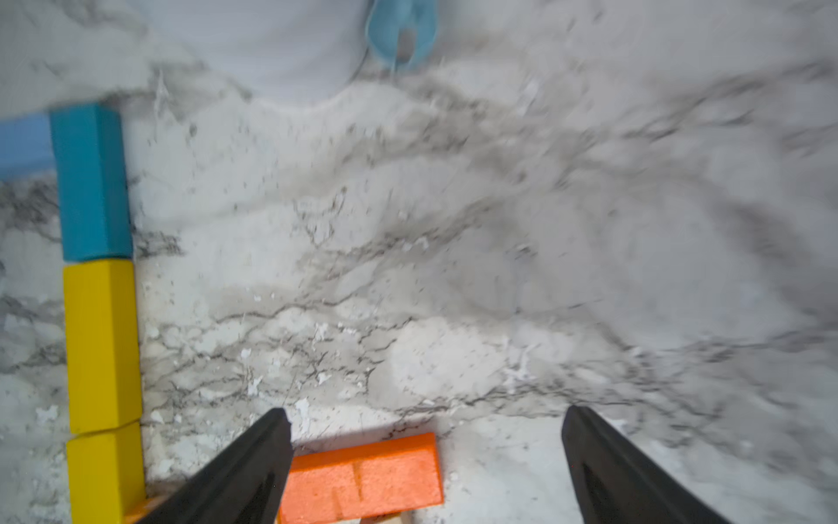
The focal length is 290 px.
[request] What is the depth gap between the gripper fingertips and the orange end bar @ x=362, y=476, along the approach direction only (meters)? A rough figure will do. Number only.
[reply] 0.03
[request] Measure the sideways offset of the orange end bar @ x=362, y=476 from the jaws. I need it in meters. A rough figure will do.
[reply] left: 0.03
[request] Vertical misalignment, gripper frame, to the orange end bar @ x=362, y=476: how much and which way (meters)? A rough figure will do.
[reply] down: 0.08
